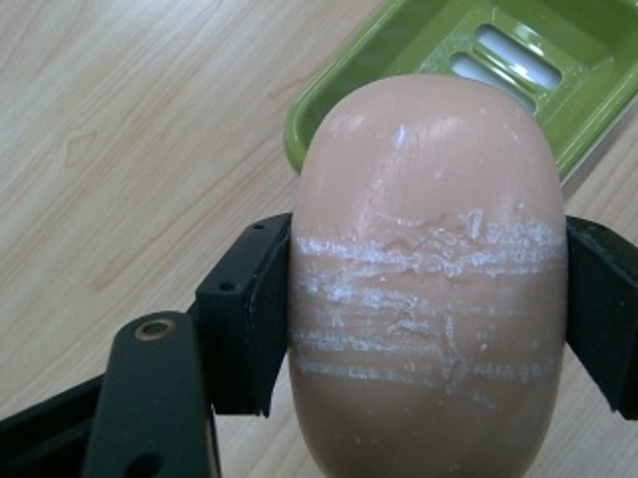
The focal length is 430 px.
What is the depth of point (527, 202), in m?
0.08
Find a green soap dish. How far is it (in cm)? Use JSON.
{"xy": [567, 54], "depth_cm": 18.1}
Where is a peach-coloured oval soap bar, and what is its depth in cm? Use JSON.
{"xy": [427, 323], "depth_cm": 7.2}
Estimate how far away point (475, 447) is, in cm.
7.4
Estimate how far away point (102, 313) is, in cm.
19.1
